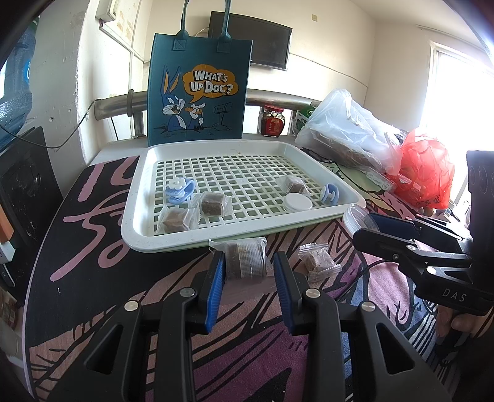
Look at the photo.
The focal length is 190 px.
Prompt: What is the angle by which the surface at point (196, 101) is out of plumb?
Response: 6 deg

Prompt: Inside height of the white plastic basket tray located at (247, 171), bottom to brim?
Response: 2.8 cm

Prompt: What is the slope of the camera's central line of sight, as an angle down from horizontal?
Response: 35 deg

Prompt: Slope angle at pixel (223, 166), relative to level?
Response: 2 deg

